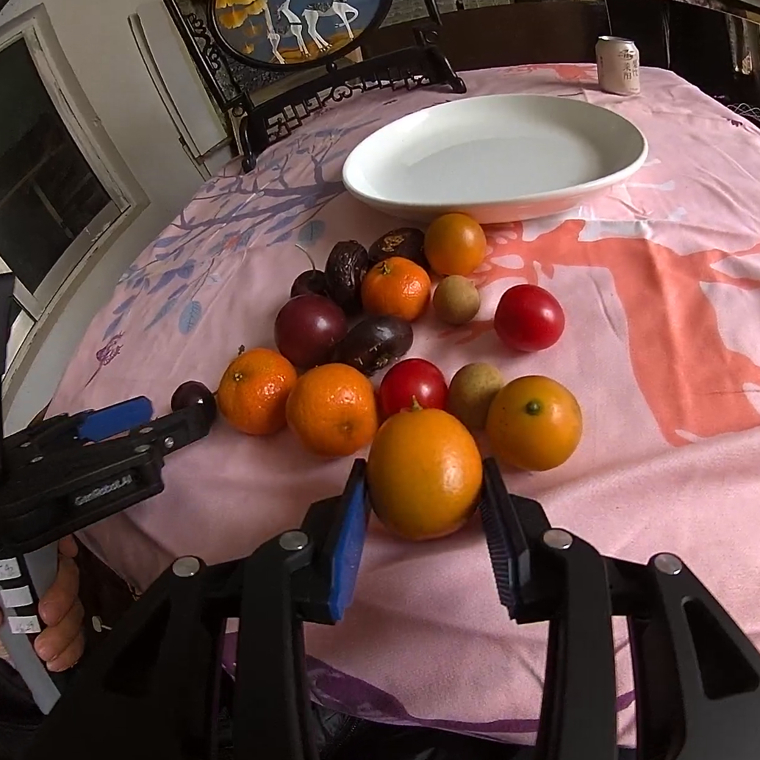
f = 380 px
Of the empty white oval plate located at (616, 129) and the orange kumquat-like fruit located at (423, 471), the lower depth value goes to the orange kumquat-like fruit.
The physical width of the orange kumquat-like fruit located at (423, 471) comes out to 3.4 cm.
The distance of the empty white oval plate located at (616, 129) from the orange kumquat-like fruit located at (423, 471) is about 32.8 cm.
